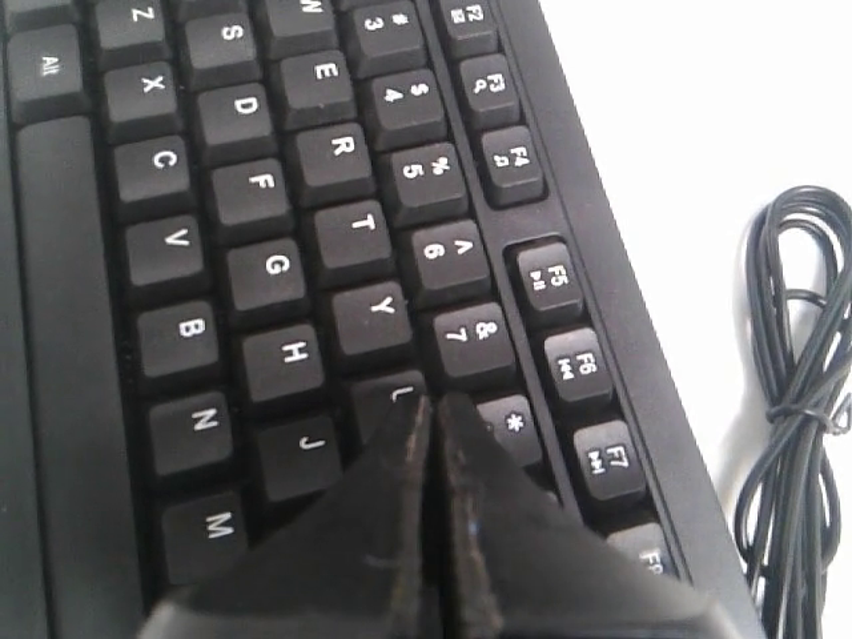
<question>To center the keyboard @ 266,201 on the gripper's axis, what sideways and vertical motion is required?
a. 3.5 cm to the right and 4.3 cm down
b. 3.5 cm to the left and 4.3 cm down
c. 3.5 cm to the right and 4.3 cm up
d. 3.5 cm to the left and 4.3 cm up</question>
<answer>d. 3.5 cm to the left and 4.3 cm up</answer>
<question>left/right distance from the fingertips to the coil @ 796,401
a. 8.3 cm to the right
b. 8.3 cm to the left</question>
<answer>a. 8.3 cm to the right</answer>
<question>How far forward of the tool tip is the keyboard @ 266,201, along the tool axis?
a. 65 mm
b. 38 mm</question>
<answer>b. 38 mm</answer>
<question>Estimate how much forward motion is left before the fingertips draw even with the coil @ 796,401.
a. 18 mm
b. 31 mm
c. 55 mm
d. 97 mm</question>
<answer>b. 31 mm</answer>
